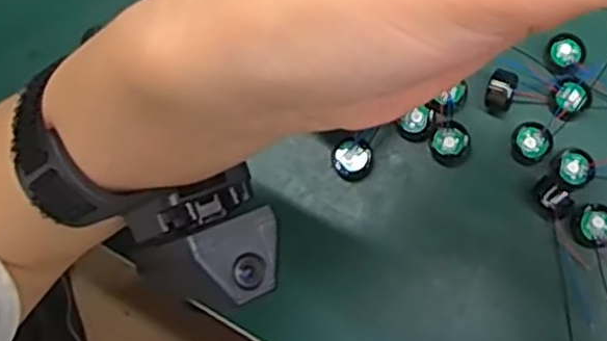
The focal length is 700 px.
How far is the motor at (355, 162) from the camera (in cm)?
36.0
